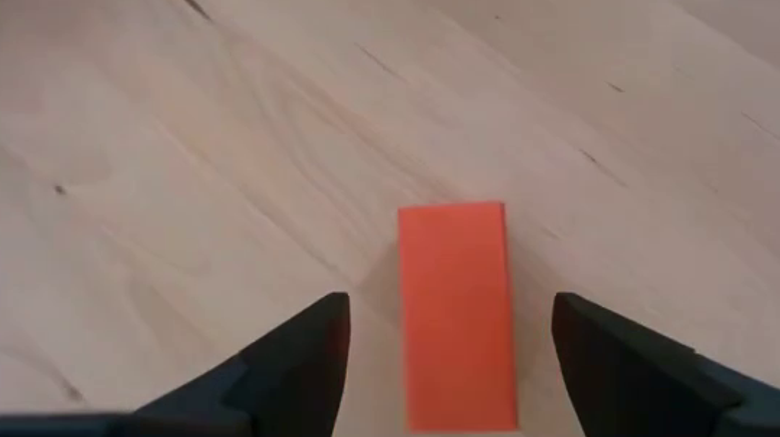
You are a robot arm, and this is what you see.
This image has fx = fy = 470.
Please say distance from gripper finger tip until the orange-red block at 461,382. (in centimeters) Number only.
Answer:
2.5
